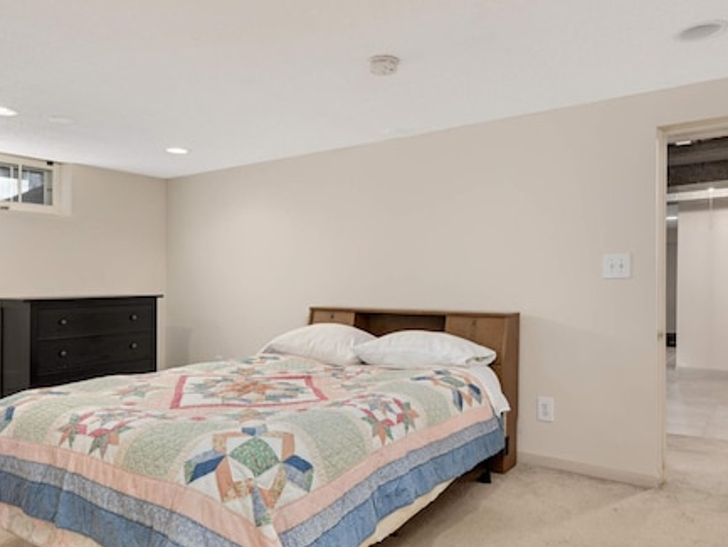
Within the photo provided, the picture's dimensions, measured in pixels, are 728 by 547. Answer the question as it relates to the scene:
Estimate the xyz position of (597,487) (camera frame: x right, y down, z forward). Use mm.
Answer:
(1241, 1136, 2965)

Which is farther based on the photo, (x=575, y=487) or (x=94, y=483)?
(x=575, y=487)

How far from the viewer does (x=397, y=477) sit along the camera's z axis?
208 centimetres

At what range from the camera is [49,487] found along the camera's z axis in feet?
6.13

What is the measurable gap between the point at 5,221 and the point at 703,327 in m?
7.37

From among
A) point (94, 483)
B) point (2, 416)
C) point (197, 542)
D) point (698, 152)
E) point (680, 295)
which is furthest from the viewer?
point (680, 295)

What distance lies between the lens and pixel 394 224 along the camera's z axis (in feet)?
12.9

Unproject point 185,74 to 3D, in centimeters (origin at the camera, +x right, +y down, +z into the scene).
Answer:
(-86, -95, 268)

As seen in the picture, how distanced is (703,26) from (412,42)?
1.13 meters

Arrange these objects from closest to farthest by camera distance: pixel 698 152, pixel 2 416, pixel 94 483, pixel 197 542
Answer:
pixel 197 542 → pixel 94 483 → pixel 2 416 → pixel 698 152

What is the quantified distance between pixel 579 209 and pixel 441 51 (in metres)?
1.33

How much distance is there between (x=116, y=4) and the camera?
1.99m

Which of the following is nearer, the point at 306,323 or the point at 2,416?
the point at 2,416

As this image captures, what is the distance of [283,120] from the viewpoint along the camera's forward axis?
345 centimetres

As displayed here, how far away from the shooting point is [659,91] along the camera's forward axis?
2975 millimetres

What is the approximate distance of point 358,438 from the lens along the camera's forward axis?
1942 mm

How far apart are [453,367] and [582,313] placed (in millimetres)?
836

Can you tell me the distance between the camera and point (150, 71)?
264cm

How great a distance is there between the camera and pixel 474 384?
2.85 meters

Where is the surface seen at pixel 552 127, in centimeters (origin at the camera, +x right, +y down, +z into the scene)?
(110, -86, 330)

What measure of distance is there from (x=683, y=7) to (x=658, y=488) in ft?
7.59

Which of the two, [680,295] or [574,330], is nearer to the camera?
[574,330]

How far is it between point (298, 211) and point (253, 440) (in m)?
2.97
